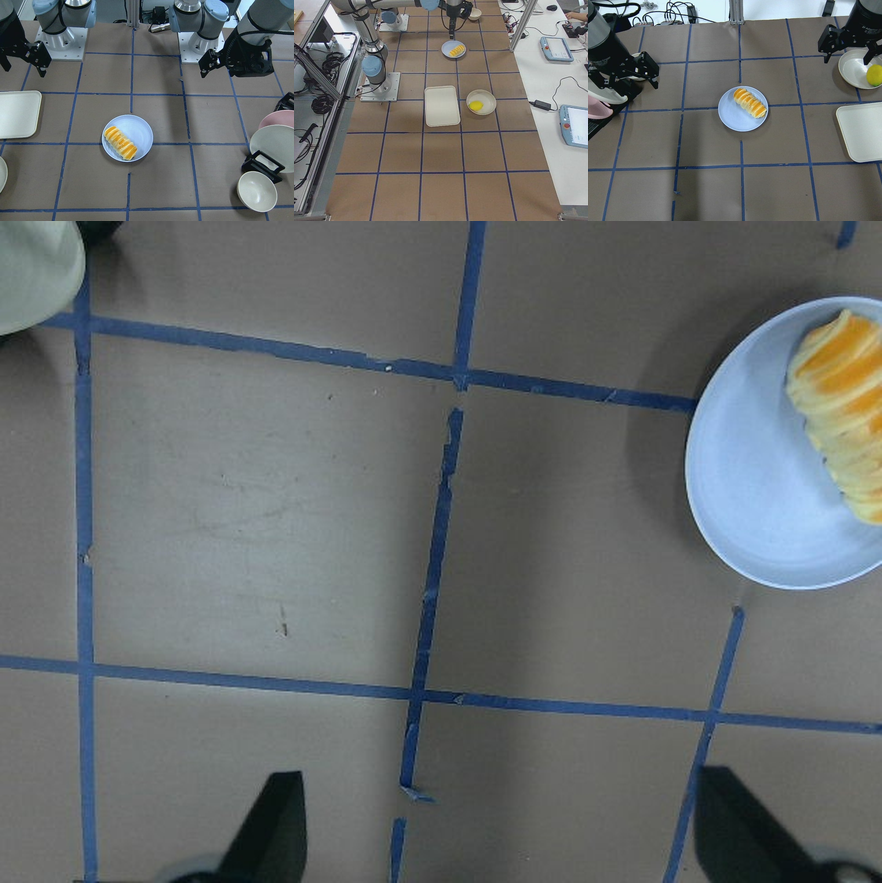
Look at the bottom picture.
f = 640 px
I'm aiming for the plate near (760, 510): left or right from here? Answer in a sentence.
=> For alignment with the plate near (760, 510), the direction of travel is right.
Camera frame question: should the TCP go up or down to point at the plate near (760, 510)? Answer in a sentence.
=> Judging by the wrist camera, the tool tip reaches alignment with the plate near (760, 510) by moving up.
